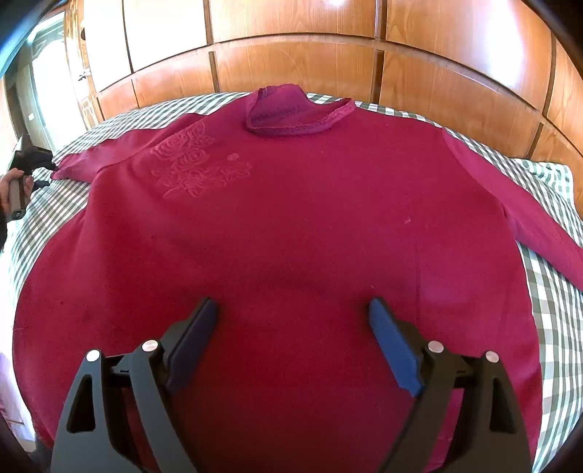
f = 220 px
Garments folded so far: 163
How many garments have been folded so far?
163 garments
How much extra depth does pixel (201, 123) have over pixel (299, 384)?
127mm
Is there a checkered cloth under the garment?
Yes, it is.
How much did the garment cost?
I can't tell its price from the photo.
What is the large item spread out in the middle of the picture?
A dark red long-sleeved top
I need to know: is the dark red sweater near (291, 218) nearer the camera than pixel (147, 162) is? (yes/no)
yes
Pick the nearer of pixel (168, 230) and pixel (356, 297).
pixel (356, 297)
